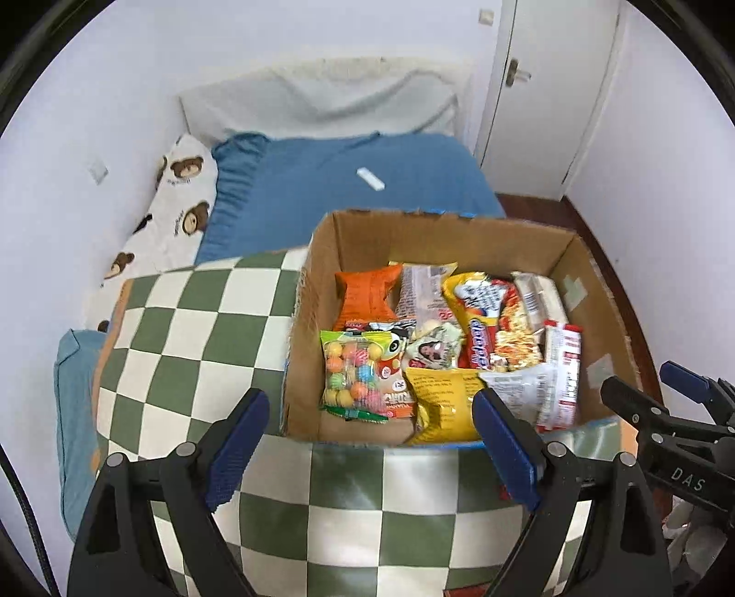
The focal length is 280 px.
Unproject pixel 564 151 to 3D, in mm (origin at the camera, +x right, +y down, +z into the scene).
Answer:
(1387, -1108, 1381)

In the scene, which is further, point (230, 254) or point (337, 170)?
point (337, 170)

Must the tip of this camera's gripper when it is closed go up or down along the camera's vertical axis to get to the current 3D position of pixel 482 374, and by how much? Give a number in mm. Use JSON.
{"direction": "down", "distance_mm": 28}

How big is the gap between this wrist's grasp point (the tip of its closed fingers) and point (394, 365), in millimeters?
148

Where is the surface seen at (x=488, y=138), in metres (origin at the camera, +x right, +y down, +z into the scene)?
(0.746, -1.051, 1.390)

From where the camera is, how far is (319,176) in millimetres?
1064

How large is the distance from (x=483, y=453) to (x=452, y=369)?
10.0cm

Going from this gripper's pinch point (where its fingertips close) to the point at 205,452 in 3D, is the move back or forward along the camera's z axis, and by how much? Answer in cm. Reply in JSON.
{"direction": "back", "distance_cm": 6.3}

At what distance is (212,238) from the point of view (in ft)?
2.941

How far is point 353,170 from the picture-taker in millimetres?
1085

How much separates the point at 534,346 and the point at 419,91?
1.367 m

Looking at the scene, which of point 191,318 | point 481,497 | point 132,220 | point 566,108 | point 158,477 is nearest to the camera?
point 158,477

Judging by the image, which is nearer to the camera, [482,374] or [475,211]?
[482,374]

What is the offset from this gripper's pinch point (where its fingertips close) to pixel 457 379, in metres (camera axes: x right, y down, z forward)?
(0.087, 0.031, 0.125)

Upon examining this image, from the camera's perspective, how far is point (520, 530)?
204 mm

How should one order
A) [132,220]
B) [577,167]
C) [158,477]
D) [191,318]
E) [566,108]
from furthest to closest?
[577,167] > [566,108] > [132,220] > [191,318] > [158,477]

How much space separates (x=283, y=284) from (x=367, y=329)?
143 mm

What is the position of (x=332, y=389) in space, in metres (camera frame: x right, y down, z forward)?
(-0.032, 0.076, 0.263)

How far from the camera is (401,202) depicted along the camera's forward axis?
3.222ft

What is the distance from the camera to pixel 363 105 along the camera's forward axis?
3.711ft

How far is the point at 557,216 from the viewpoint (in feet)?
5.554

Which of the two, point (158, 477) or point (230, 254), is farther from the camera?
point (230, 254)

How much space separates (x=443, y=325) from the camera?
303 millimetres

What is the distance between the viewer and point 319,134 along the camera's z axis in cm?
125.0

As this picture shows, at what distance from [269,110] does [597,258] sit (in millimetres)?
2245

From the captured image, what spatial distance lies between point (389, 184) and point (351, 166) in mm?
205

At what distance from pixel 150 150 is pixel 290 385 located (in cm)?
136.3
